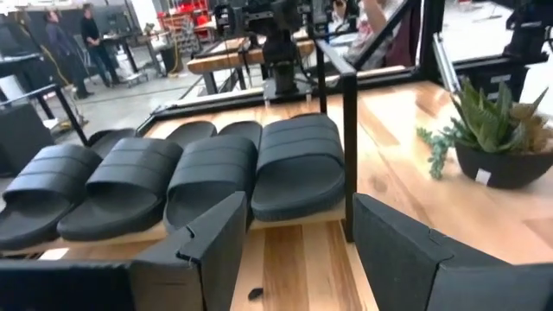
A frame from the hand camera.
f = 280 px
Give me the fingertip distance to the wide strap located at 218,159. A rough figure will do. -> 199 millimeters
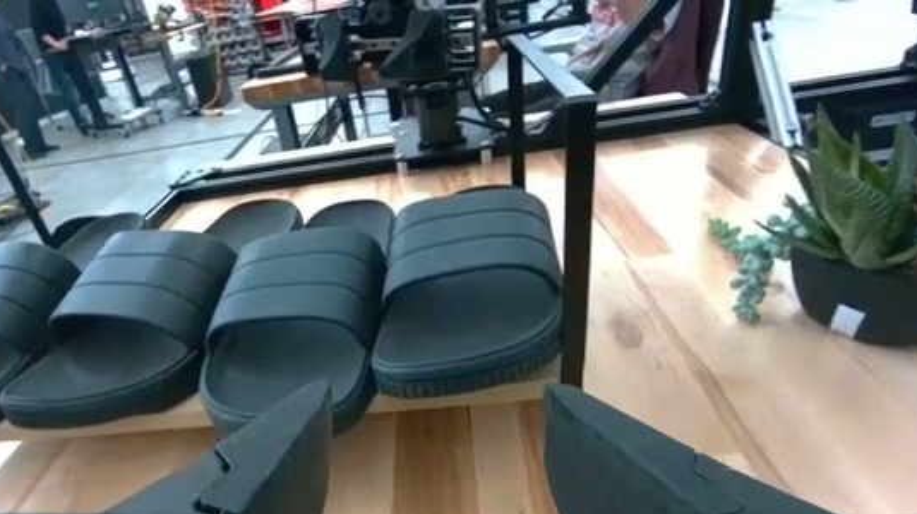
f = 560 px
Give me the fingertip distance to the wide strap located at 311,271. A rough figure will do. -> 197 millimeters
